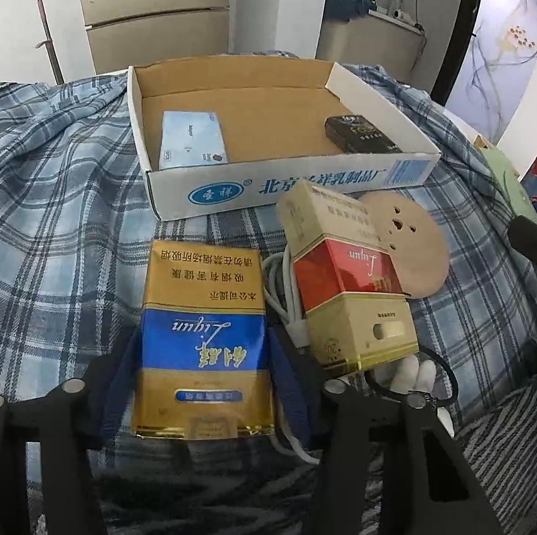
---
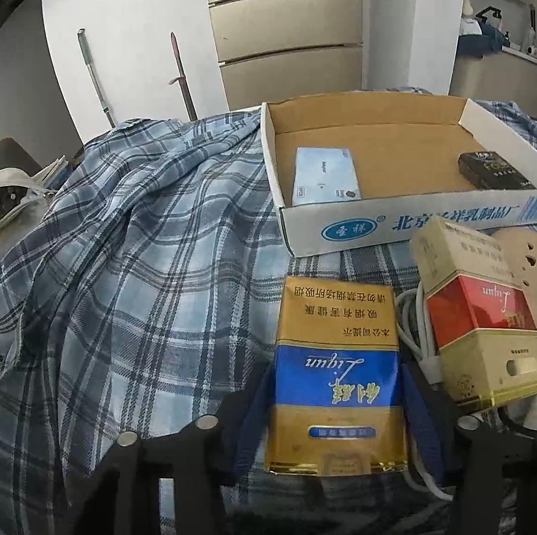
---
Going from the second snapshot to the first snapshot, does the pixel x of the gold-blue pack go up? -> no
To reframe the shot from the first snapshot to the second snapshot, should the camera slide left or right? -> left
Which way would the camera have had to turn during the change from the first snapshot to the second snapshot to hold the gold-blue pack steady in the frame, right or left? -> right
